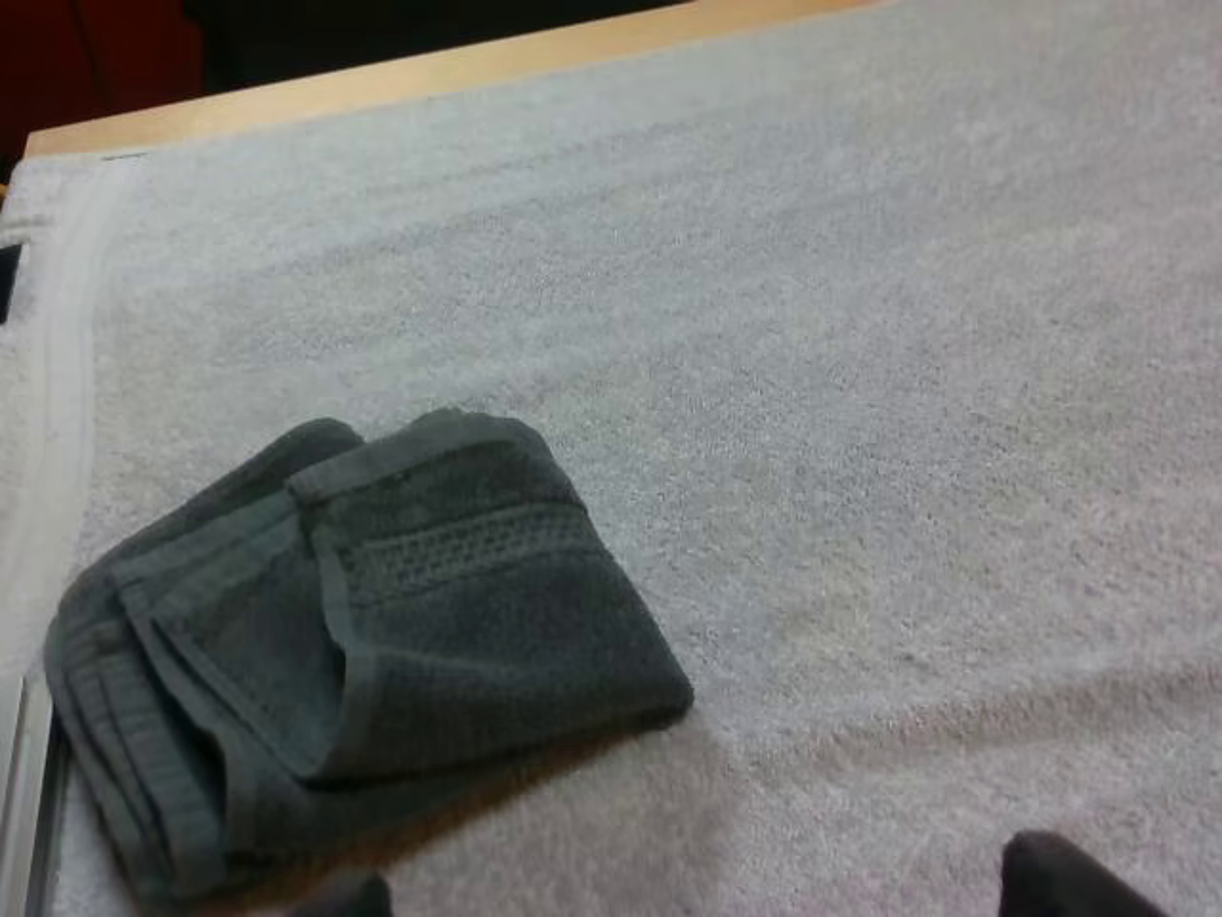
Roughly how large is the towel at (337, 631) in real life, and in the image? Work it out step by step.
True span ~ 20.0 cm
Opposite edges: (68, 736), (595, 531)
Span in the image = sqrt((595 - 68)**2 + (736 - 531)**2) = 565 px
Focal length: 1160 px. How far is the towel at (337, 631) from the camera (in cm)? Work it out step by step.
Distance = focal length * true span / span in the image = 1160 * 20.0 / 565 = 41.1 cm
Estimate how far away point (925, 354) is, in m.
0.530
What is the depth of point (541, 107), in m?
0.702
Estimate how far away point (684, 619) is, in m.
0.455
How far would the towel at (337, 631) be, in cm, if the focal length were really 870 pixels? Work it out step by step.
Distance = focal length * true span / span in the image = 870 * 20.0 / 565 = 30.8 cm
